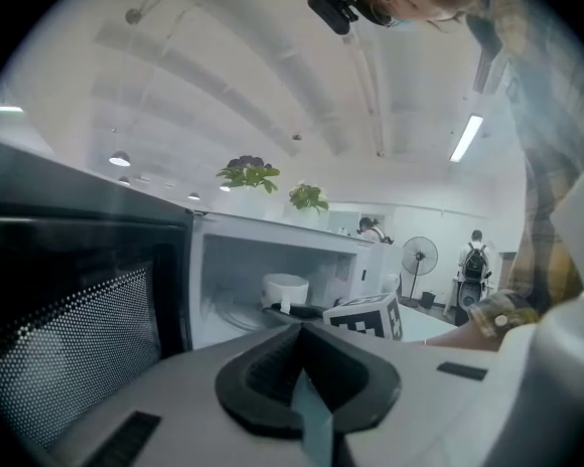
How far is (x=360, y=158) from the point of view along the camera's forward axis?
375.3 cm

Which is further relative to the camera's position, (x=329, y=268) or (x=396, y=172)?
(x=396, y=172)

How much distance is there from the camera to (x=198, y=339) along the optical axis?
189mm

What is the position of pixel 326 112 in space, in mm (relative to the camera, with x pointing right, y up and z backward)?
(679, 2515, -2654)

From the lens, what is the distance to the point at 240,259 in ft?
1.46

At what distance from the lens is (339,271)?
0.33m

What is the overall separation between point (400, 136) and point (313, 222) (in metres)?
3.79

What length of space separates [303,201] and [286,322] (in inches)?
11.65

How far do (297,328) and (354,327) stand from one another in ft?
0.23

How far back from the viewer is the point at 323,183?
4289mm

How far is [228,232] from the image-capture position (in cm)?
21.0

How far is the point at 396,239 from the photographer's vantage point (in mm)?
3166

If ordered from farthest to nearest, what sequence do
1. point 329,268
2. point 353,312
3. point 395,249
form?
point 329,268, point 395,249, point 353,312

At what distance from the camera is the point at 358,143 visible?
3295mm

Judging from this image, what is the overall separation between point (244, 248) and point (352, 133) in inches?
150.78

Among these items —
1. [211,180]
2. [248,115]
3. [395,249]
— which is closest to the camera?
[395,249]

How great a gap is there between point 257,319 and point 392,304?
27.4 cm

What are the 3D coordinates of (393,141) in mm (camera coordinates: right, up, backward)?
(2271, 2161, -2807)

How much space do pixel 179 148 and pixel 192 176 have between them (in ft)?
4.44

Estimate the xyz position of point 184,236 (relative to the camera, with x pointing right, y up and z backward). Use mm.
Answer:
(-126, -1, -159)

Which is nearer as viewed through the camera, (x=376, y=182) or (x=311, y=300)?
(x=311, y=300)

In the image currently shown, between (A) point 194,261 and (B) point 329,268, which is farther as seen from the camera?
(B) point 329,268

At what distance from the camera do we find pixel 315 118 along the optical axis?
288.5cm
